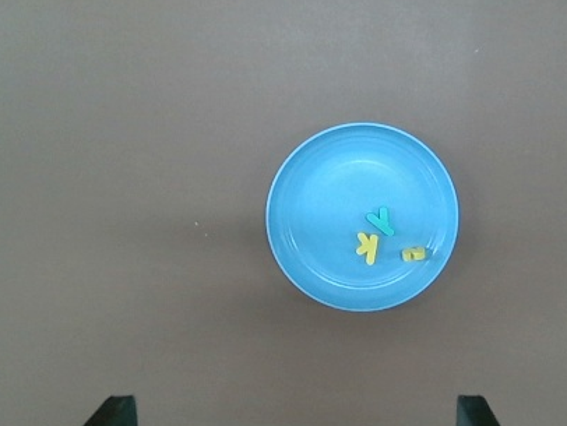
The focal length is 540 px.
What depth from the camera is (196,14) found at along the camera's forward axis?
559 millimetres

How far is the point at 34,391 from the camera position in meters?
0.66

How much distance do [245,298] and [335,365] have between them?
0.417 ft

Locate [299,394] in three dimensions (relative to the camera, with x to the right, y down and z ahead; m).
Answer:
(0.019, 0.207, 0.620)

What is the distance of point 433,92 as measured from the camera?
21.45 inches

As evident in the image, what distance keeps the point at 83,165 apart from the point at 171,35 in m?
0.17

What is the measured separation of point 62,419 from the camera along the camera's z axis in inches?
25.93

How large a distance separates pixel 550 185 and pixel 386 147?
180 millimetres

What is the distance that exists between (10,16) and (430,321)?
55.1cm

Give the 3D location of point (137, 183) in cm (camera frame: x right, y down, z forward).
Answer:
(-15.6, -3.2, 59.8)

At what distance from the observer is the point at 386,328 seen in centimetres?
59.5

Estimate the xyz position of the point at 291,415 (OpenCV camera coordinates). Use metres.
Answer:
(0.010, 0.232, 0.626)

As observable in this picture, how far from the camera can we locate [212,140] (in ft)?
1.90

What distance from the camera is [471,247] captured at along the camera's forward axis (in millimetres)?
568

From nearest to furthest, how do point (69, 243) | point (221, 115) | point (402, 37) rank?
point (402, 37)
point (221, 115)
point (69, 243)

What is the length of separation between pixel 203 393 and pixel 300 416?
11.5cm

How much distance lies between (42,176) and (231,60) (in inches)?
9.52

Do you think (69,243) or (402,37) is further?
(69,243)

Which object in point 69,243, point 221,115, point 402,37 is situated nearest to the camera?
point 402,37

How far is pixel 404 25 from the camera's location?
0.54 m

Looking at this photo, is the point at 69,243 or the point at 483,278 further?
the point at 69,243

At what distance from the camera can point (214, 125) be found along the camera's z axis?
577 mm
